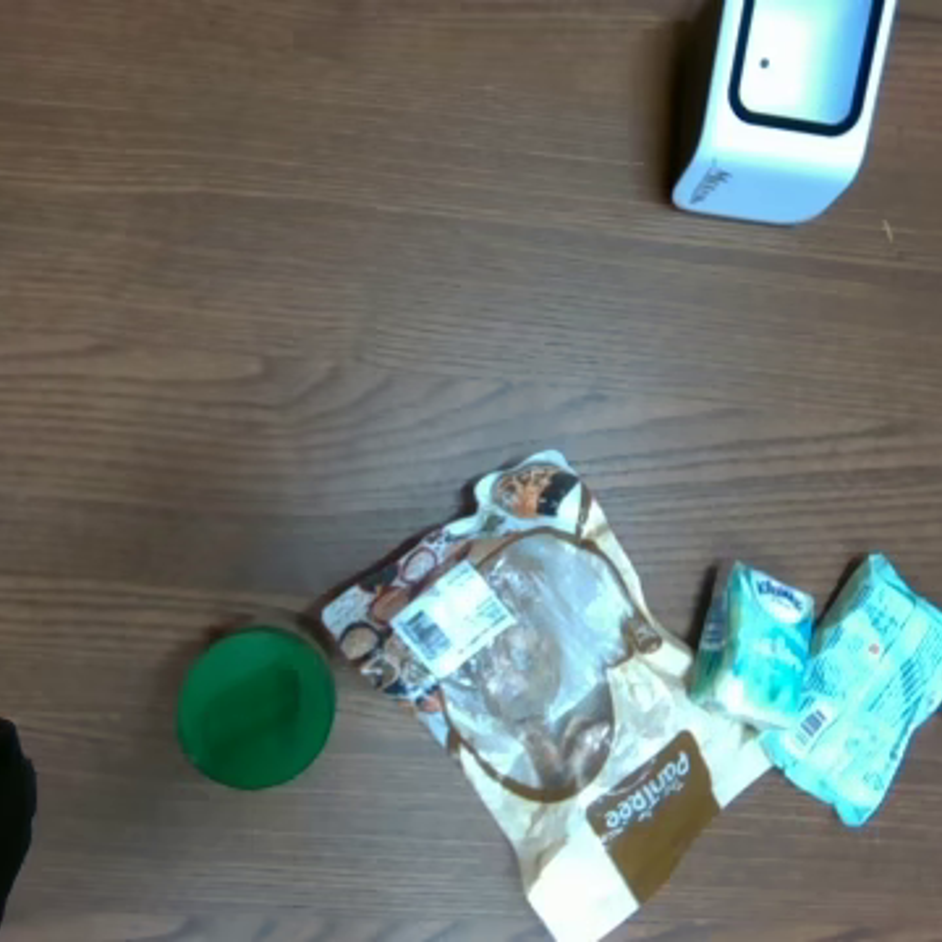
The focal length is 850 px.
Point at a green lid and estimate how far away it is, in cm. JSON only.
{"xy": [255, 707], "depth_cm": 35.6}
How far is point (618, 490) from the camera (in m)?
0.470
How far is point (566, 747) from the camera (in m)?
0.434
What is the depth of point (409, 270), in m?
0.465
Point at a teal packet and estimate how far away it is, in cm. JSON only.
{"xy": [760, 618], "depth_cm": 43.5}
